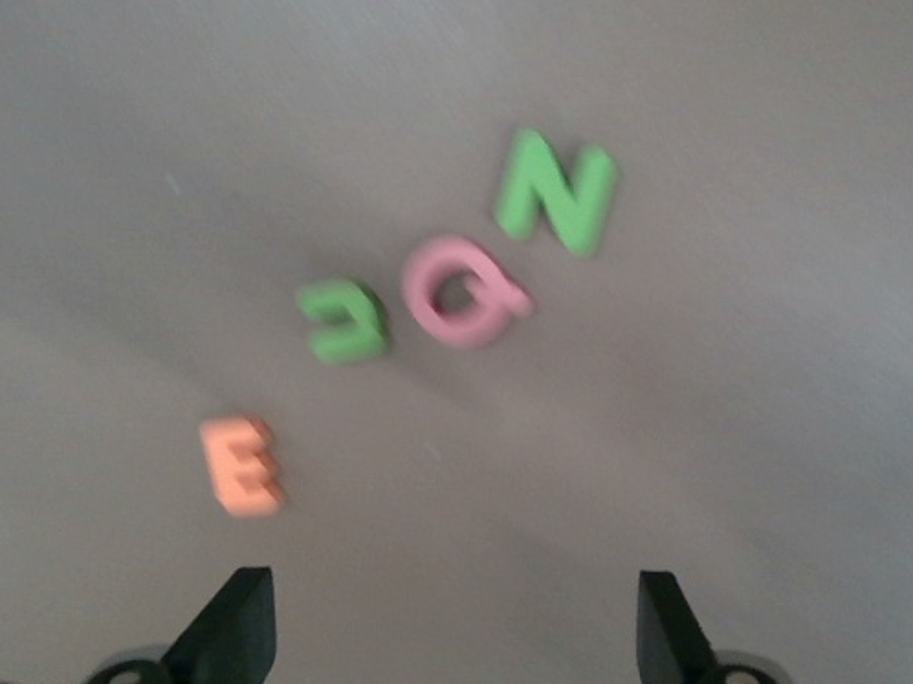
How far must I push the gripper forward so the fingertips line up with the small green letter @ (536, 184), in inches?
Something like 2.6in.
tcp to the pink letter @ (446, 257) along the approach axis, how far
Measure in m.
Approximately 0.071m.
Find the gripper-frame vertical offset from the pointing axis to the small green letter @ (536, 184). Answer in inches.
Move 4.2in up.
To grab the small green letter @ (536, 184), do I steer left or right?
right
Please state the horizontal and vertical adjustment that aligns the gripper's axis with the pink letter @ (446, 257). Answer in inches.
Move 0.3in left and 3.4in up.
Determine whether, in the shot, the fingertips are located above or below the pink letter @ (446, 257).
The fingertips appear below the pink letter @ (446, 257) in the shot.
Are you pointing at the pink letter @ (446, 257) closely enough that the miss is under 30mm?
no
